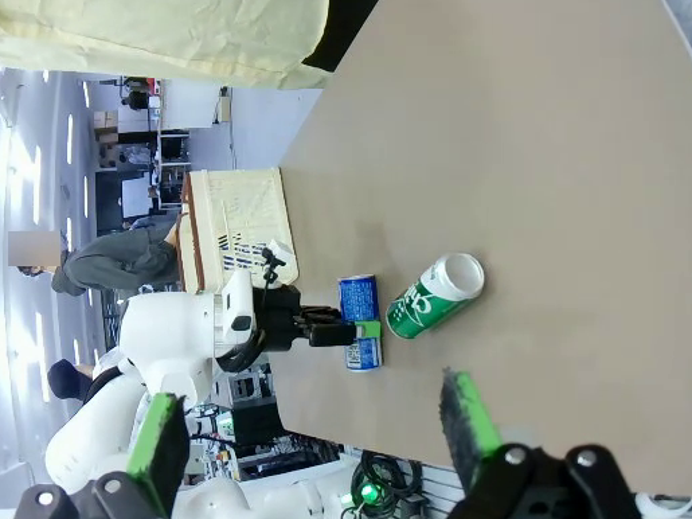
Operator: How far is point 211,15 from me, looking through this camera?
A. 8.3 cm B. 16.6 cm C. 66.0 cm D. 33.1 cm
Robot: C
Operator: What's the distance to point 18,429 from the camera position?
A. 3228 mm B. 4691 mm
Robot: A
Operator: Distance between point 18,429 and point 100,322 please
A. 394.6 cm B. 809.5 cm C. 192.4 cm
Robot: C
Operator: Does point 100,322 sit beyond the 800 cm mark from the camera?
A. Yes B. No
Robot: B
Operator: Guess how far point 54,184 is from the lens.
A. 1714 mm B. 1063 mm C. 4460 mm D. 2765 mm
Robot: C
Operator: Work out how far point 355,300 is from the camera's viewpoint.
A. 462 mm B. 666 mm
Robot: B
